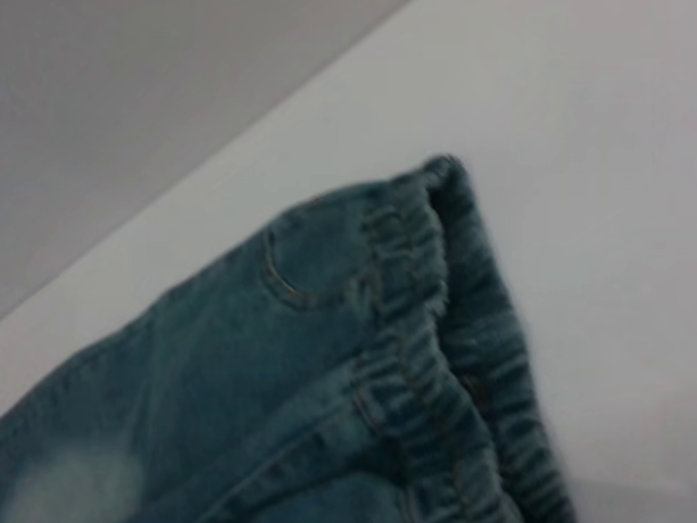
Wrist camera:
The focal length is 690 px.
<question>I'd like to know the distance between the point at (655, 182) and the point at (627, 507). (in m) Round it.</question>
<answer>Somewhere around 0.12 metres.</answer>
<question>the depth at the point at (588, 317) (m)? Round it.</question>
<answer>The depth is 0.27 metres.</answer>
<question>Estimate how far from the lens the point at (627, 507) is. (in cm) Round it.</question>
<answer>Around 23 centimetres.</answer>
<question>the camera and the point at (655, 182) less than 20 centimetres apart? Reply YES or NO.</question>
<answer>NO</answer>
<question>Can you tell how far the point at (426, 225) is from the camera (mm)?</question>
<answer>I'd estimate 310 millimetres.</answer>
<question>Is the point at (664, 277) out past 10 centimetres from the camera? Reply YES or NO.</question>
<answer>YES</answer>
